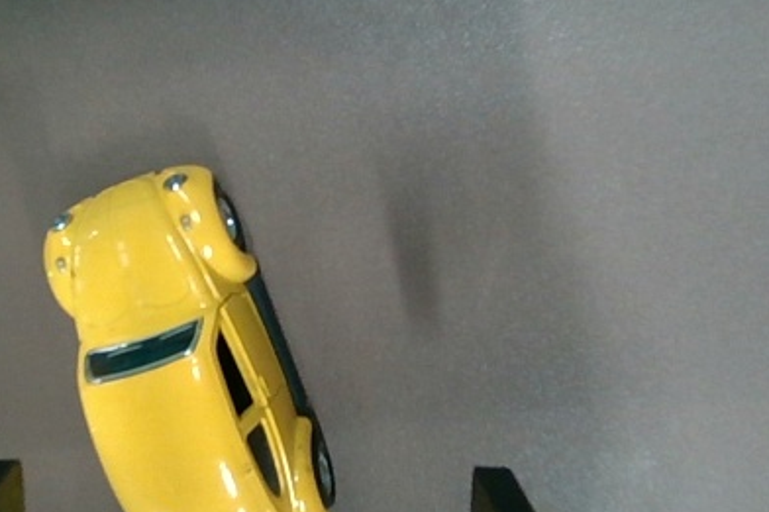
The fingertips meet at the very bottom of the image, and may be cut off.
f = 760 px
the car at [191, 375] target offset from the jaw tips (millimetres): 13 left, then 28 up, then 5 forward
